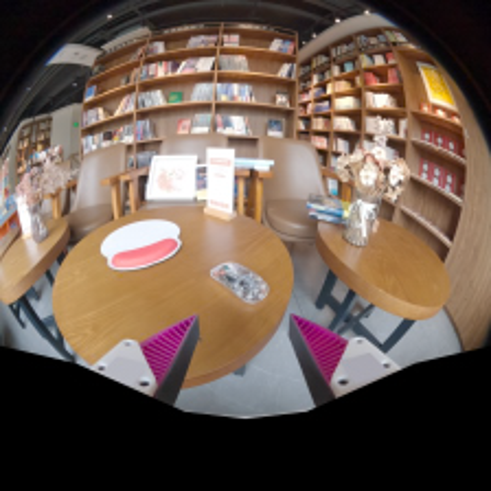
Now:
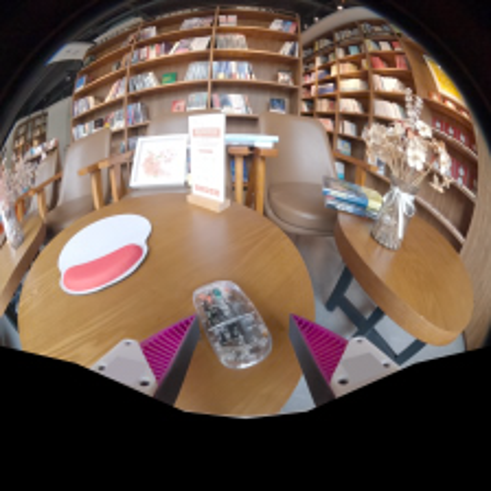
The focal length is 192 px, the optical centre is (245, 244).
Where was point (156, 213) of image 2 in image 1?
[181, 220]
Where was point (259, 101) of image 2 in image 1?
[258, 123]
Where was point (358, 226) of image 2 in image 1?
[334, 231]
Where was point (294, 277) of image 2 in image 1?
[280, 260]
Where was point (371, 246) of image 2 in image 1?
[342, 245]
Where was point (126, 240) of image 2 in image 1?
[162, 235]
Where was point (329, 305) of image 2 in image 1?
[319, 304]
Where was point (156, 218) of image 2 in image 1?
[182, 223]
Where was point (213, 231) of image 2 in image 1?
[225, 232]
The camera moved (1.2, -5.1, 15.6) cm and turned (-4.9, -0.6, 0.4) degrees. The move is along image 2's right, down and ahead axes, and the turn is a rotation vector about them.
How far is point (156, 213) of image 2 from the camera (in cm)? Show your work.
Match in image 1: (181, 220)
Lens distortion: too large to triangulate
Estimated depth ~ 41.5 cm
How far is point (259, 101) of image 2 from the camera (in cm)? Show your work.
Match in image 1: (258, 123)
Lens distortion: too large to triangulate
Estimated depth ~ 167.2 cm
